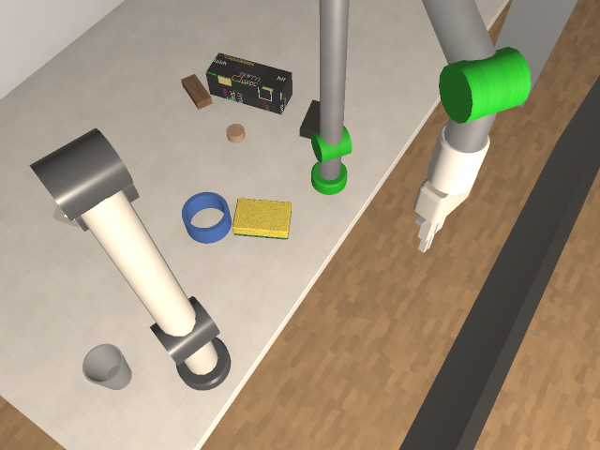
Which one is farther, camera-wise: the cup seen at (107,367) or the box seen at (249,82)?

The box

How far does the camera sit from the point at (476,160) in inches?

22.2 inches

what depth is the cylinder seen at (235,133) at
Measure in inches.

46.3 inches

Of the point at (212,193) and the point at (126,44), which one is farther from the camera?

The point at (126,44)

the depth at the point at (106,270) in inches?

40.6 inches

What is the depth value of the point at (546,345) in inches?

67.1 inches

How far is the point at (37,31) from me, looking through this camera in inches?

49.6 inches

